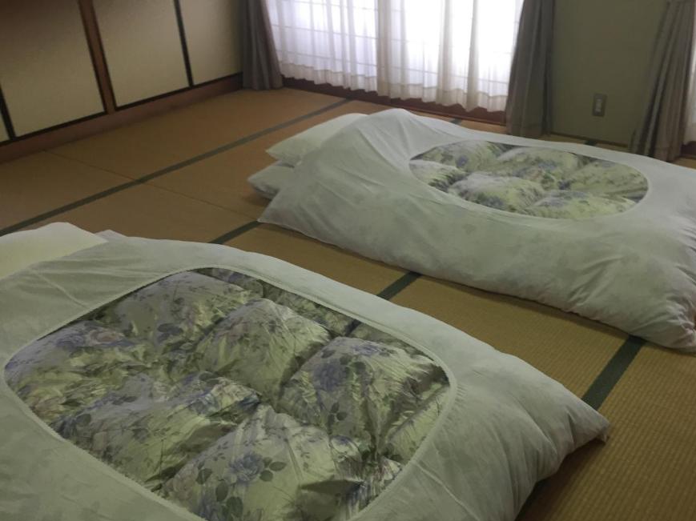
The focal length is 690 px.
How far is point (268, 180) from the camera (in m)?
3.270
